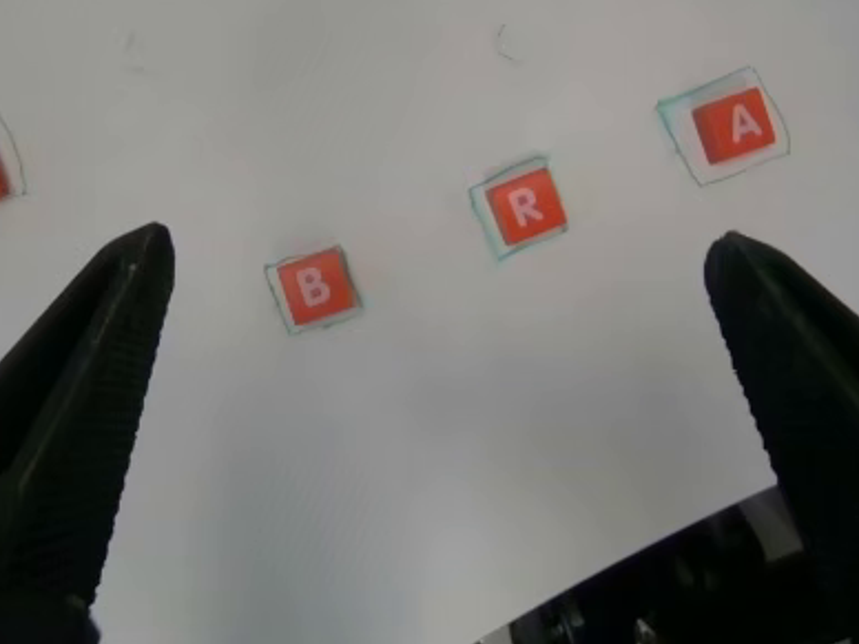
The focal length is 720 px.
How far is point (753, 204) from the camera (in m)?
0.368
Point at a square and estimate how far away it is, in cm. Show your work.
Pixel: (311, 279)
Endpoints: (280, 302), (351, 277)
Size in pixels = sqrt((351 - 280)**2 + (302 - 277)**2) = 75 px
Real size ~ 3.6 cm
Distance from the camera = focal length * real size / size in pixels = 720 * 3.6 / 75 = 34.6 cm
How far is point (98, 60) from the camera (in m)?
0.349
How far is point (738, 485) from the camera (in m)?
0.368
